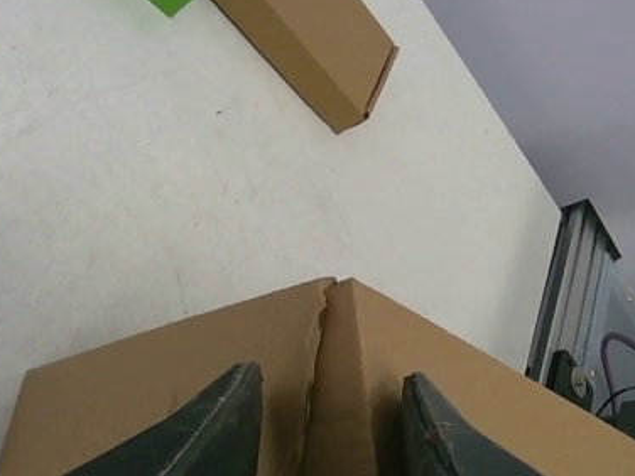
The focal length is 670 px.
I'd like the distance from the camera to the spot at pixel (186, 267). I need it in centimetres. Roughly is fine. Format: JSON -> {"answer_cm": 35}
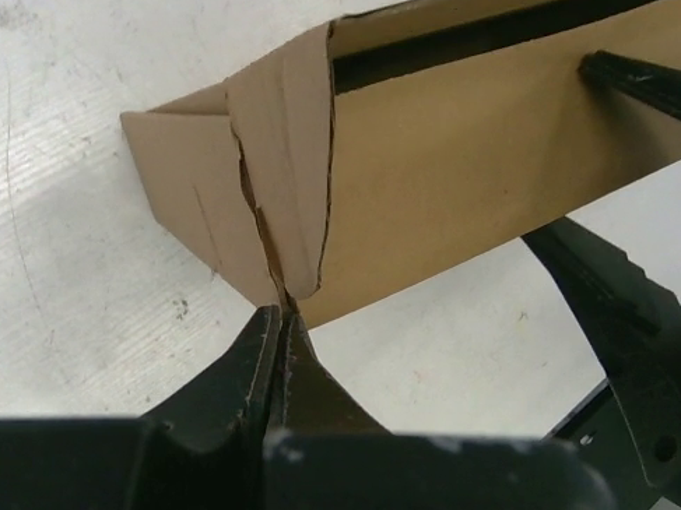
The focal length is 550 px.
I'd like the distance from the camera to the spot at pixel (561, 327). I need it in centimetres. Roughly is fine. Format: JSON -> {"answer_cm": 46}
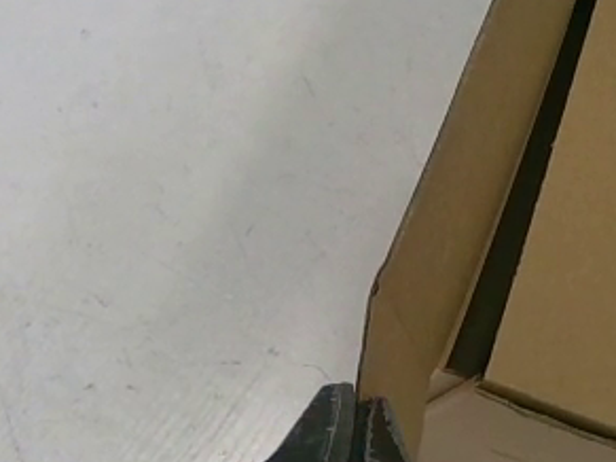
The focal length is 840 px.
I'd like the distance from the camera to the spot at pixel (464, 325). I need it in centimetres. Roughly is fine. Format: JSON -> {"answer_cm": 19}
